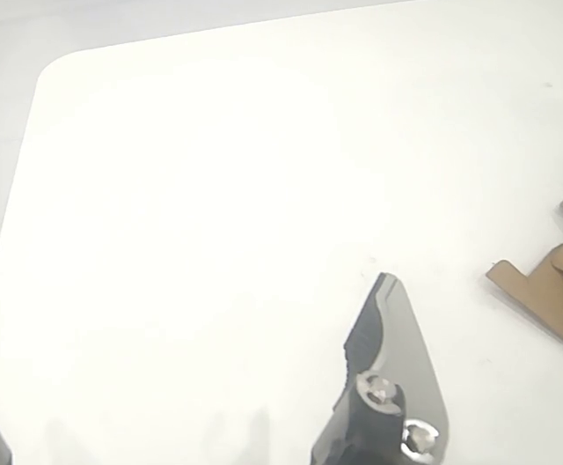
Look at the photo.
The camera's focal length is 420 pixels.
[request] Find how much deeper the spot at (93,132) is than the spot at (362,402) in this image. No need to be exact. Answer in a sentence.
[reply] That's about 0.33 m.
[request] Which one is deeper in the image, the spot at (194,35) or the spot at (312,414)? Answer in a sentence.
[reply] The spot at (194,35) is deeper.
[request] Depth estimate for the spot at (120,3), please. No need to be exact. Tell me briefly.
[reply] Roughly 2.03 m from the viewpoint.
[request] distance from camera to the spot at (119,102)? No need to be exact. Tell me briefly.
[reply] About 0.45 m.
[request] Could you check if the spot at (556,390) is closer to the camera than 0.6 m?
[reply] yes
